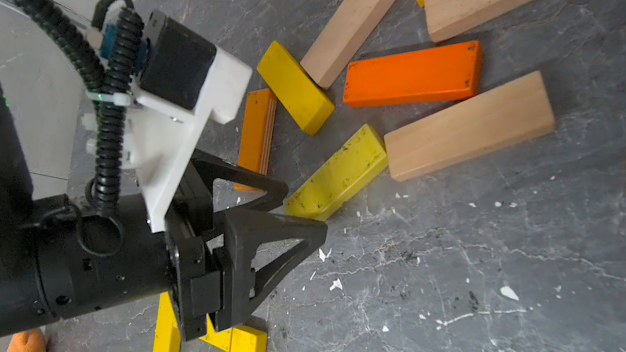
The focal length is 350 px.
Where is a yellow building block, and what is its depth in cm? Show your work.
Pixel: (353, 166)
Edges: (323, 165), (353, 195)
Span in the image = √((353 - 323)² + (195 - 165)²) = 42 px
True span ≈ 3.2 cm
Distance = focal length × true span / span in the image = 350 × 3.2 / 42 = 26.7 cm
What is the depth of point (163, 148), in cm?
16.1
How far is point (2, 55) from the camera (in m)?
0.606
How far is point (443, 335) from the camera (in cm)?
21.0
